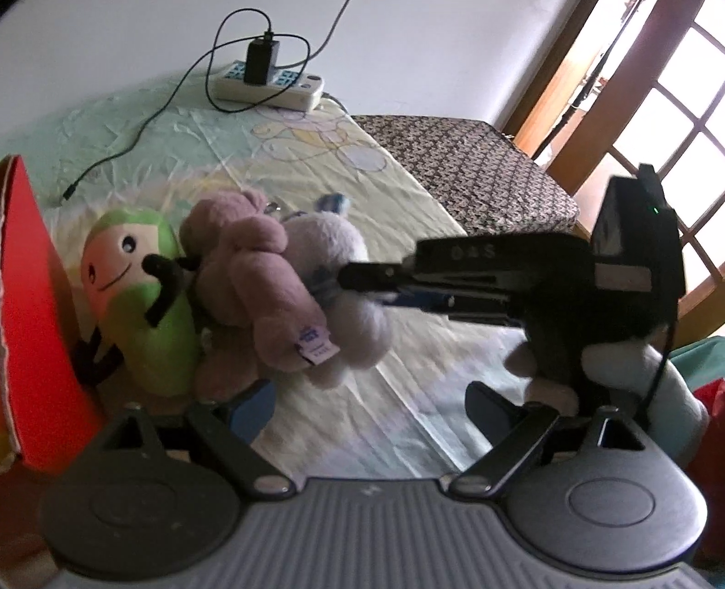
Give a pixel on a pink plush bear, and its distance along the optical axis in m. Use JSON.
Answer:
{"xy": [253, 281], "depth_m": 0.173}

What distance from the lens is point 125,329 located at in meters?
0.157

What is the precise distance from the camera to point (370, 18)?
54.5 cm

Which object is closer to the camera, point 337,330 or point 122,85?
point 337,330

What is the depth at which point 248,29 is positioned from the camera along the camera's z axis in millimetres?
440

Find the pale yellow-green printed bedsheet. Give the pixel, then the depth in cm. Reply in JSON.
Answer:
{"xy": [317, 180], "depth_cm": 36.3}

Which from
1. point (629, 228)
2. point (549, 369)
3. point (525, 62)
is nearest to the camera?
point (629, 228)

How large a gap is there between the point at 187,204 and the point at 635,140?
1.373 meters

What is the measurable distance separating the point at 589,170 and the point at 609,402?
1306 millimetres

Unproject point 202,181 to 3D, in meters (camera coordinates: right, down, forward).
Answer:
(-0.167, -0.117, 0.315)

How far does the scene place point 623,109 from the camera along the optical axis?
836 mm

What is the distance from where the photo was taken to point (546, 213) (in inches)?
30.82

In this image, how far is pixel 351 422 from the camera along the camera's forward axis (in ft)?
0.727

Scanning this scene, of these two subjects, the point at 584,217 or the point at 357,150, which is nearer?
the point at 357,150

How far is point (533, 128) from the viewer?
3.834 ft

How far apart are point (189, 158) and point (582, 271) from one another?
38.5cm

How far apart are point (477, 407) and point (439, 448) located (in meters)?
0.124

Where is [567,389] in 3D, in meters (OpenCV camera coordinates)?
(0.100, 0.046, 0.141)

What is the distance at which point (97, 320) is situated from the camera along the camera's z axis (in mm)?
164
